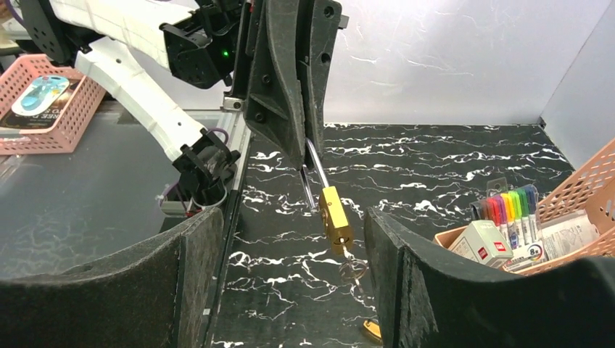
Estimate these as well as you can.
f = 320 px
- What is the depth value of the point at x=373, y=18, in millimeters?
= 653
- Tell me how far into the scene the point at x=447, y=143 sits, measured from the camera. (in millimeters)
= 728
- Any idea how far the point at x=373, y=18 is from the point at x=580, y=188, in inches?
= 19.0
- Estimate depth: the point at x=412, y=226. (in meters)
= 0.568
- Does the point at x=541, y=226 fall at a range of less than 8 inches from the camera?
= No
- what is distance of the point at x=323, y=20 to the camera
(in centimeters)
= 21.8
